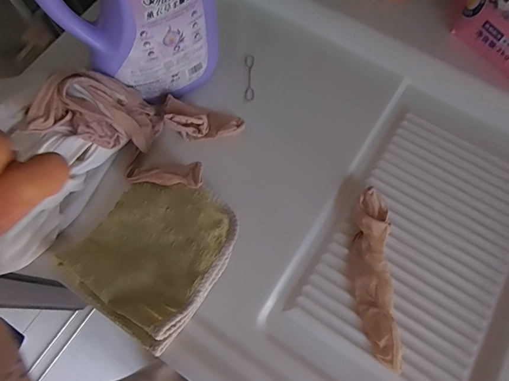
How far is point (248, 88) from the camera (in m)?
0.525
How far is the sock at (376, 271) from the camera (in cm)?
41.4
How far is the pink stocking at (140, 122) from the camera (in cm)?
41.6
